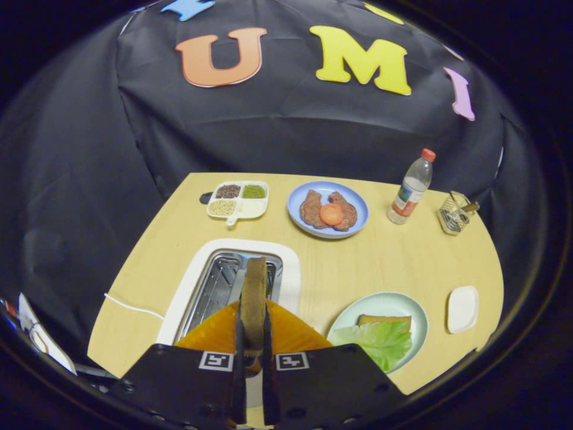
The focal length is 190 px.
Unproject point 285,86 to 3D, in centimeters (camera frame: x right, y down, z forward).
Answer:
(1.9, -48.1, 49.0)

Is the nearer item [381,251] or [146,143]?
[381,251]

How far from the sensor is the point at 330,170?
71.2cm

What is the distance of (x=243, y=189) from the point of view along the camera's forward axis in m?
0.524

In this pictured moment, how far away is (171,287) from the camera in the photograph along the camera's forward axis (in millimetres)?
302

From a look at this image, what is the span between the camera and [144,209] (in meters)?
0.671

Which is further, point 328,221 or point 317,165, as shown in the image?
point 317,165

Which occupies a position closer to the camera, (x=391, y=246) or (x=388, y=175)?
(x=391, y=246)

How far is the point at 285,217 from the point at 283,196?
9.6 centimetres

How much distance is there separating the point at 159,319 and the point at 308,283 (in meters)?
0.297

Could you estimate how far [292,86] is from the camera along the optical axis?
1.616 feet

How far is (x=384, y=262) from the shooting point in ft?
1.221

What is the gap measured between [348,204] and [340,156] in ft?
0.937

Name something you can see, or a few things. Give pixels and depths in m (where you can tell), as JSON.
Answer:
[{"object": "bottle", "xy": [410, 190], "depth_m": 0.388}, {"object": "divided tray", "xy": [257, 208], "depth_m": 0.466}, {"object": "white toaster", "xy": [194, 280], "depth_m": 0.174}, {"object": "pale green plate", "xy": [409, 305]}, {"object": "tabletop", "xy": [347, 262], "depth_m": 0.373}, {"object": "lettuce leaf", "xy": [376, 342], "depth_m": 0.213}]

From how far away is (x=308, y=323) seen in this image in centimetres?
27.2

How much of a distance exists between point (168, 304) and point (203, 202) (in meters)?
0.323

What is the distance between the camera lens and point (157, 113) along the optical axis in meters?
0.496

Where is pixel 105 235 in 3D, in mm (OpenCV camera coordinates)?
(-690, 90, 490)
